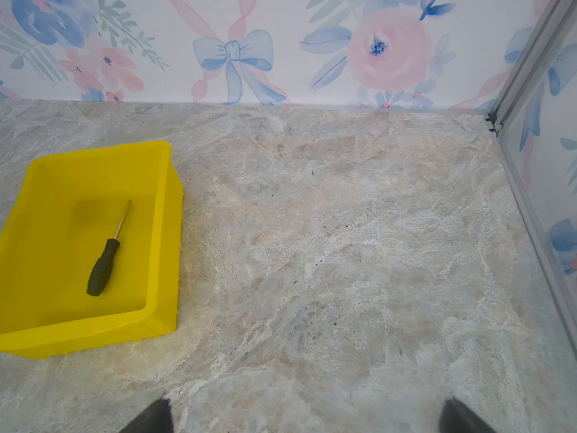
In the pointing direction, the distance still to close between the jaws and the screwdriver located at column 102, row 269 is 25 cm.
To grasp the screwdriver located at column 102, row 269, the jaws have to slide left.
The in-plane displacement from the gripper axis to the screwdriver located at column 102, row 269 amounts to 26 cm left and 9 cm down.
